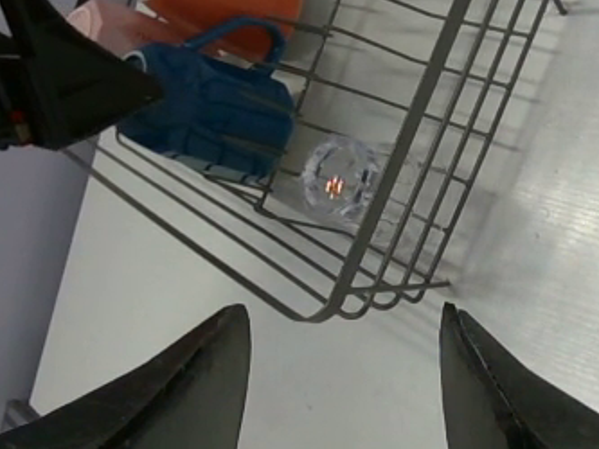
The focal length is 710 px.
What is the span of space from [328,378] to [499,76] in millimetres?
231

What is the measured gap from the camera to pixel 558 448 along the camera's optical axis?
0.072 metres

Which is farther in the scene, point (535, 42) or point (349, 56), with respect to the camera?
point (349, 56)

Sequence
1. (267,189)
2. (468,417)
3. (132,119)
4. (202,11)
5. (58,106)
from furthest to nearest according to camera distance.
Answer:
(267,189), (202,11), (132,119), (58,106), (468,417)

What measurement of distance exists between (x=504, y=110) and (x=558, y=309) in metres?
0.126

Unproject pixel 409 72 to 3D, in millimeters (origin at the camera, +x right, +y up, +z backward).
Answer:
(76, 104, -482)

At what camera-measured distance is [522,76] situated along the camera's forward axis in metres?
0.416

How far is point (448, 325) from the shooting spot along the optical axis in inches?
5.25

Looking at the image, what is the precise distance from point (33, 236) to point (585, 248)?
0.637 meters

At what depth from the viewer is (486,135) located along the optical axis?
1.373ft

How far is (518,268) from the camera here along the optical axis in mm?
394

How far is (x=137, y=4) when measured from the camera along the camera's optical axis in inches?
31.46

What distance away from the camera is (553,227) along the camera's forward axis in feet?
1.255

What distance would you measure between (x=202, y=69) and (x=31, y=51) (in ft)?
0.425

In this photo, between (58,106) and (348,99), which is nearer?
(58,106)

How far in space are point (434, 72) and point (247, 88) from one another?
196mm

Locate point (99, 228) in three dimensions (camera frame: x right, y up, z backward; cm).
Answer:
(-20.7, -0.5, -76.0)

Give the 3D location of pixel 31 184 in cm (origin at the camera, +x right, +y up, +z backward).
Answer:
(-29.2, 4.4, -80.6)

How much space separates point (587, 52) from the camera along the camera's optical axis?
0.387m

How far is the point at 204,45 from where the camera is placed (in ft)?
1.649

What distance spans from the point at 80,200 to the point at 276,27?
0.414 m

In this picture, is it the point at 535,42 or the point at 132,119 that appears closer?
the point at 535,42

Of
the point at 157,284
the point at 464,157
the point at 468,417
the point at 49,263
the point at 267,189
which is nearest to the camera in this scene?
the point at 468,417
